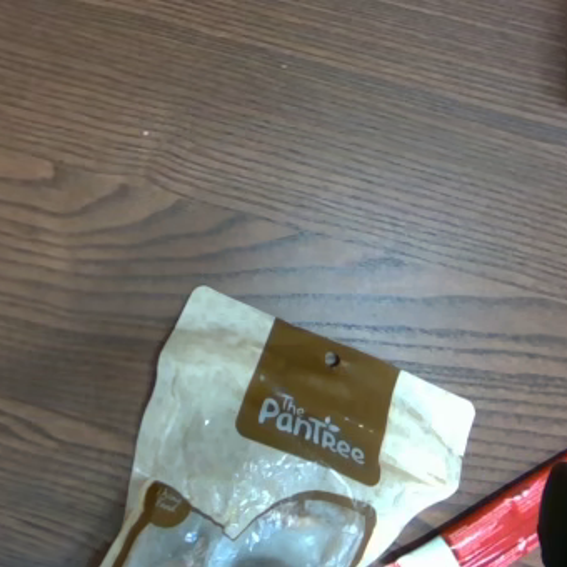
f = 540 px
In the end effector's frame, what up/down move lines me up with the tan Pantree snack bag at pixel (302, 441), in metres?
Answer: For the arm to point straight at the tan Pantree snack bag at pixel (302, 441), its up/down shift in the gripper's frame is 0.093 m down.
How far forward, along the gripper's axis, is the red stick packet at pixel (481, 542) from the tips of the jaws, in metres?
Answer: About 0.116 m.
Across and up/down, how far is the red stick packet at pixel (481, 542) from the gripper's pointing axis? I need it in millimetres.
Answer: The in-plane displacement from the gripper axis to the red stick packet at pixel (481, 542) amounts to 116 mm right and 152 mm down.
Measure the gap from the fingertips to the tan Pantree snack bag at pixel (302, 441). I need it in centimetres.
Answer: 15.6 cm in a straight line.
